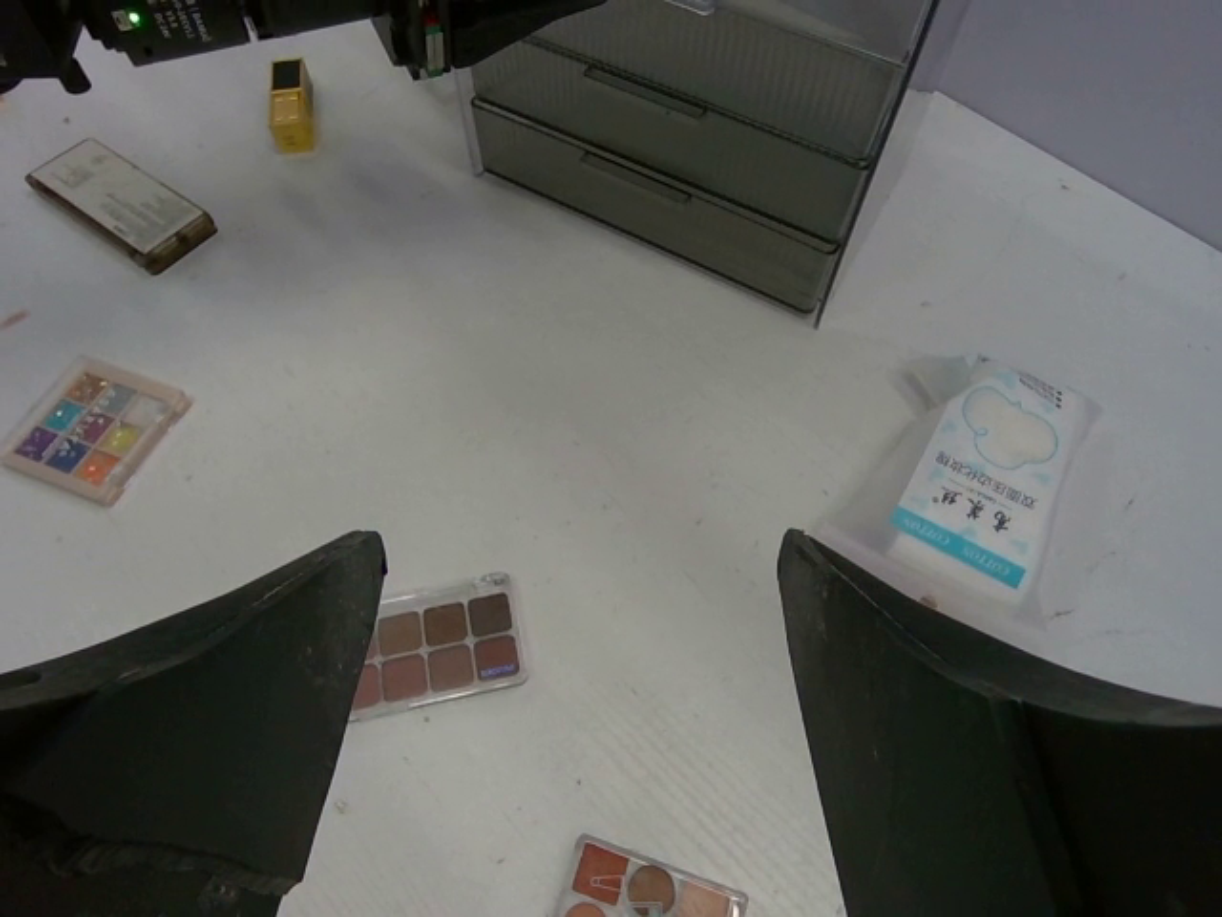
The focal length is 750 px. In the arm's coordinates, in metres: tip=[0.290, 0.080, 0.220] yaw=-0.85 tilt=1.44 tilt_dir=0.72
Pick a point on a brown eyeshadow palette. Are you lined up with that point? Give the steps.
Brown eyeshadow palette: pixel (436, 646)
Where the gripper would land if lowered vertically: (584, 755)
Gap right in the image ≈ -0.069 m
Gap up in the image ≈ 0.046 m
Image right, in the arm's axes = (cos(yaw), sin(yaw)) = (cos(-0.85), sin(-0.85)) = (0.660, -0.751)
Image up, in the arm's axes = (-sin(yaw), cos(yaw)) = (0.751, 0.660)
Move = gap right × image right + gap up × image up = -0.069 × (0.660, -0.751) + 0.046 × (0.751, 0.660) = (-0.011, 0.082) m
Target = tip + move = (0.290, 0.080) + (-0.011, 0.082) = (0.279, 0.162) m
Distance to move = √((-0.011)² + 0.082²) = 0.083 m
Lined up (within 0.02 m)? 0.083 ≥ 0.02, so no
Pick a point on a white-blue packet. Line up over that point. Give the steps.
White-blue packet: pixel (984, 476)
Where the gripper would land if lowered vertically: (584, 755)
Gap right in the image ≈ 0.183 m
Gap up in the image ≈ 0.116 m
Image right, in the arm's axes = (cos(yaw), sin(yaw)) = (cos(-0.85), sin(-0.85)) = (0.660, -0.751)
Image up, in the arm's axes = (-sin(yaw), cos(yaw)) = (0.751, 0.660)
Move = gap right × image right + gap up × image up = 0.183 × (0.660, -0.751) + 0.116 × (0.751, 0.660) = (0.208, -0.061) m
Target = tip + move = (0.290, 0.080) + (0.208, -0.061) = (0.498, 0.019) m
Distance to move = √(0.208² + (-0.061)²) = 0.217 m
Already lined up (within 0.02 m)? 0.217 ≥ 0.02, so no
